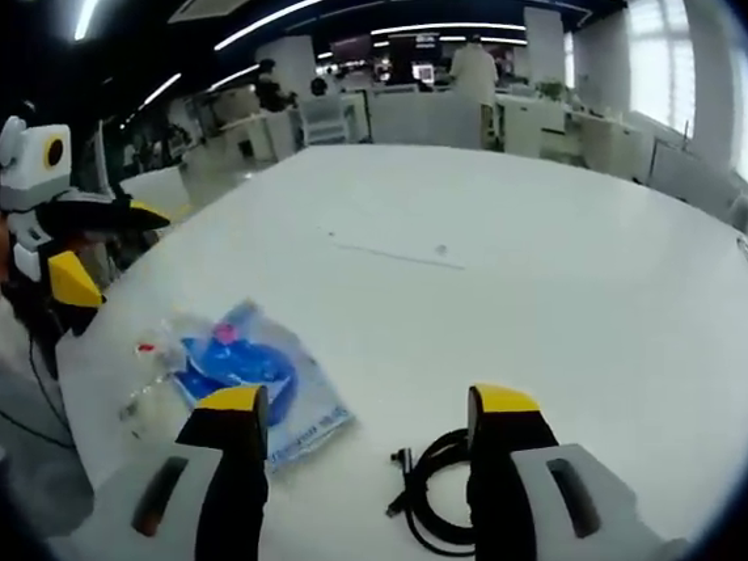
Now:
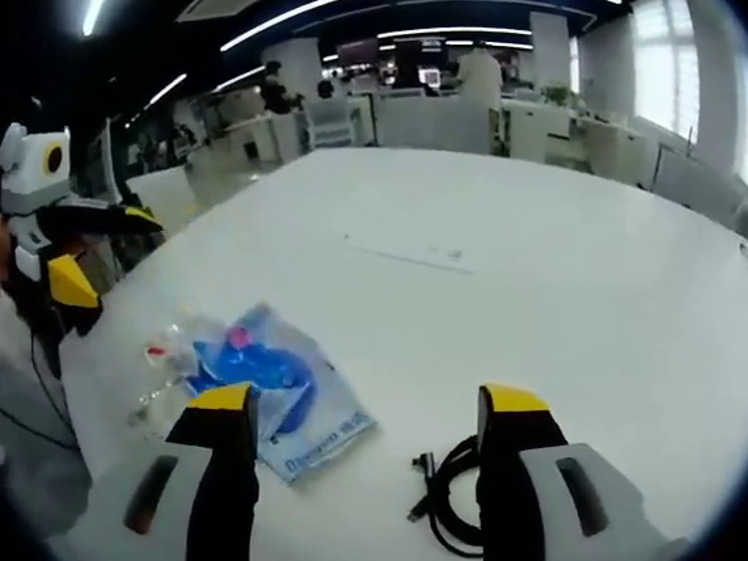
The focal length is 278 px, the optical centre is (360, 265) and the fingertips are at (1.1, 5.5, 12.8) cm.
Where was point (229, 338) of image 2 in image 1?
[216, 334]
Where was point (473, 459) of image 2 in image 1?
[453, 456]
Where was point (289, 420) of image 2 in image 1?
[271, 413]
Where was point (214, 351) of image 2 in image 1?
[201, 347]
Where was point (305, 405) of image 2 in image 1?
[287, 399]
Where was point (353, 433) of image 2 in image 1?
[331, 427]
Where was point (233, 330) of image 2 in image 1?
[220, 327]
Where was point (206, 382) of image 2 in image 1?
[193, 377]
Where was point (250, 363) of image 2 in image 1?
[236, 358]
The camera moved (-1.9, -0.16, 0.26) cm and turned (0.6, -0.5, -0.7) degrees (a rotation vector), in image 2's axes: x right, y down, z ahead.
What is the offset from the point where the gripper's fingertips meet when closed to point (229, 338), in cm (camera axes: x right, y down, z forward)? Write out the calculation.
In image 1: (216, 334)
Lens distortion: too large to triangulate
Depth by eye ≈ 30.6 cm
Right of the camera ≈ -16.0 cm
Down from the camera ≈ 9.0 cm
From the fingertips = (right, down, depth) - fingertips = (-16.0, 9.0, 30.6) - (1.1, 5.5, 12.8) = (-17.1, 3.5, 17.8) cm
Between the fingers? no
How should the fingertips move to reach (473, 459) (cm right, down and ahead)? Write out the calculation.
In image 1: (453, 456)
Lens distortion: too large to triangulate
Depth by eye ≈ 17.4 cm
Right of the camera ≈ 9.4 cm
Down from the camera ≈ 16.0 cm
From the fingertips = (right, down, depth) - fingertips = (9.4, 16.0, 17.4) - (1.1, 5.5, 12.8) = (8.3, 10.5, 4.6) cm
Between the fingers? no
